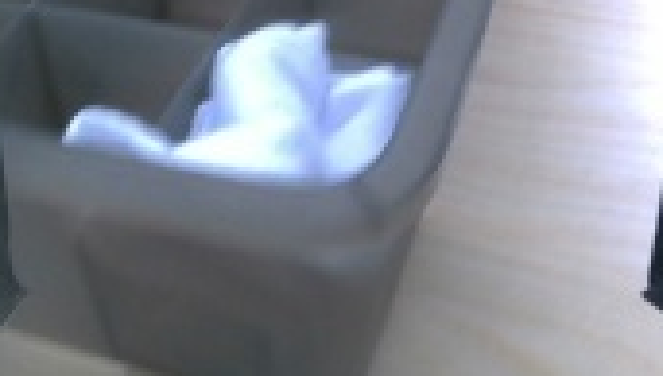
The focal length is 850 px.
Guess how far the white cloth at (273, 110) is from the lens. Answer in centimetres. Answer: 19.0 centimetres
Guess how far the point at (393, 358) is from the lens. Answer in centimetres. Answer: 20.6 centimetres
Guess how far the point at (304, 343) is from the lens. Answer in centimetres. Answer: 16.6 centimetres
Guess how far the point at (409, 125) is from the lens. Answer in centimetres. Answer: 14.4 centimetres
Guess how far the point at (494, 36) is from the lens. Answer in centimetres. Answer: 30.1 centimetres
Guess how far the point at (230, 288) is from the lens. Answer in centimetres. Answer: 15.7 centimetres
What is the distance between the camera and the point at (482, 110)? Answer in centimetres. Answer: 27.2 centimetres
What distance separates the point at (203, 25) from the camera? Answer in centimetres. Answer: 30.3 centimetres
